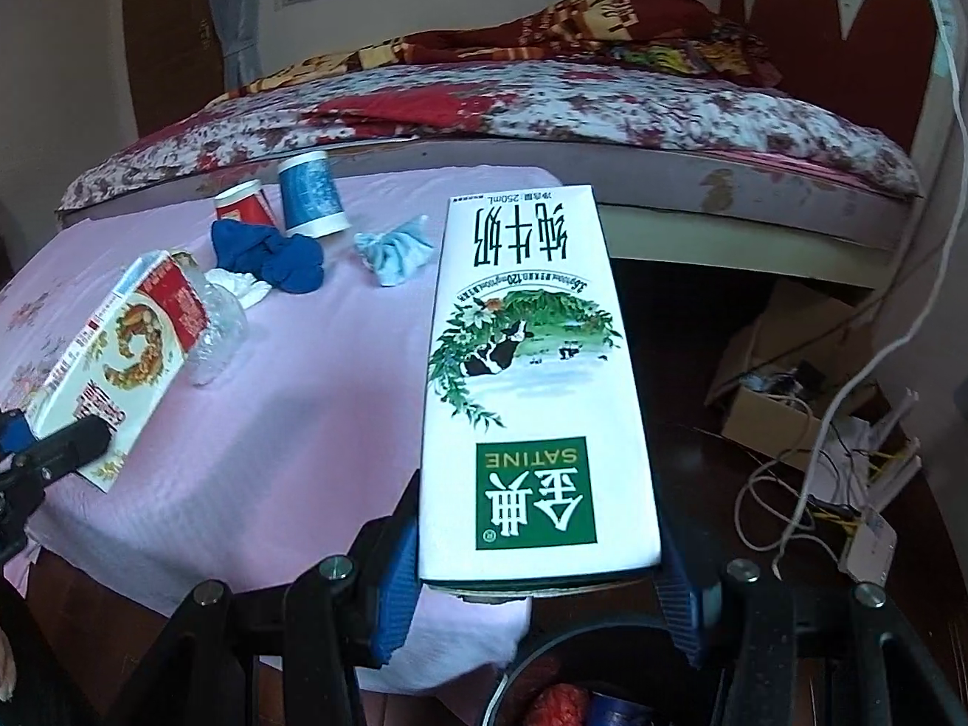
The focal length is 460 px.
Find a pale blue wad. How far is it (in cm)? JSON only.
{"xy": [395, 253], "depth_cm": 35.6}
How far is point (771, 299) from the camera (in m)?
0.86
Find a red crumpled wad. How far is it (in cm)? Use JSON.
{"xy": [558, 722], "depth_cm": 41.2}
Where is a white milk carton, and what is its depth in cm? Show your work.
Pixel: (532, 386)
Edge pixels: (424, 401), (635, 385)
Size in pixels = sqrt((635 - 424)**2 + (401 - 385)**2) = 212 px
True size ~ 5.1 cm
Distance from the camera = focal length * true size / size in pixels = 460 * 5.1 / 212 = 11.1 cm
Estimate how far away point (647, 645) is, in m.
0.37
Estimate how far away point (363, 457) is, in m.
0.23
